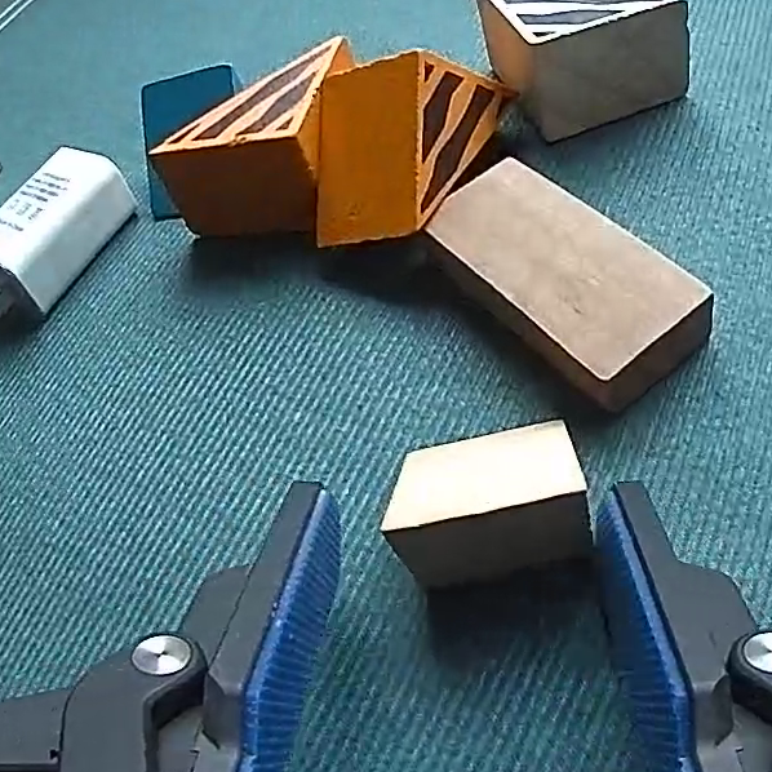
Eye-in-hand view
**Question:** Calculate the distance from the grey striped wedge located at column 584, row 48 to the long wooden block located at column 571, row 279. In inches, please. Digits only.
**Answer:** 2.5

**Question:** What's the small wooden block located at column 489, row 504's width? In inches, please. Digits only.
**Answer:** 1.2

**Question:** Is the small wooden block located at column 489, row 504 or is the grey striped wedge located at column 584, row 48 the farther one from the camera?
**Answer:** grey striped wedge

